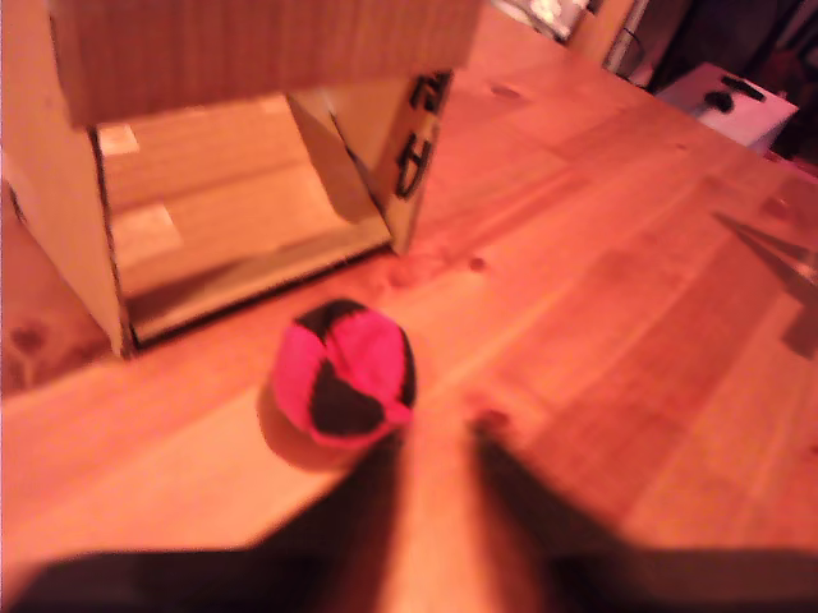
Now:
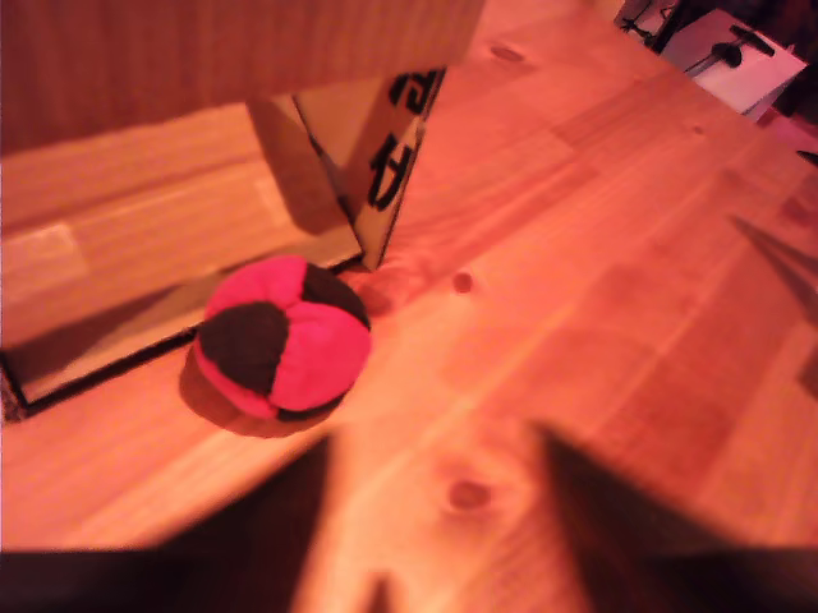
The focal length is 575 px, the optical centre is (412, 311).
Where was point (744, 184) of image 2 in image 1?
[725, 188]
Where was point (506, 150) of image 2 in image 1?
[509, 164]
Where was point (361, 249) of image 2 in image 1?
[390, 235]
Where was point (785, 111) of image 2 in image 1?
[786, 155]
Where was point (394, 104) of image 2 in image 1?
[413, 107]
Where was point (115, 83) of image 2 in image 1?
[228, 70]
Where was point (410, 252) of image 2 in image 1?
[431, 242]
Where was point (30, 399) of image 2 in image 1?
[140, 337]
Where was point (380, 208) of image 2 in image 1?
[405, 198]
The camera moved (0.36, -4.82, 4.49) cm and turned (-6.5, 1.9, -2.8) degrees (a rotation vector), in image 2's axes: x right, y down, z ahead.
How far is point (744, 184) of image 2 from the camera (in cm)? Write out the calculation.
Match in image 1: (725, 188)
Lens distortion: small
With the camera's turn undone = (725, 188) rotated by (6.5, -1.9, 2.8) degrees = (717, 136)
Disparity in y = 136 - 184 = -48 px
Pixels from centre = 136 - 311 = -175 px
Depth = (focal length * move down - pixels from centre * move ahead) / disparity = (575 * (-4.82) - (-175) * 4.49) / (-48) = (-2771.5 - (-785.75)) / (-48) = -1985.75 / (-48) = 41.4 cm
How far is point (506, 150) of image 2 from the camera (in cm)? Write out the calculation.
Match in image 1: (509, 164)
Lens distortion: small
With the camera's turn undone = (509, 164) rotated by (6.5, -1.9, 2.8) degrees = (502, 98)
Disparity in y = 98 - 150 = -52 px
Pixels from centre = 98 - 311 = -213 px
Depth = (focal length * move down - pixels from centre * move ahead) / disparity = (575 * (-4.82) - (-213) * 4.49) / (-52) = (-2771.5 - (-956.37)) / (-52) = -1815.13 / (-52) = 34.9 cm
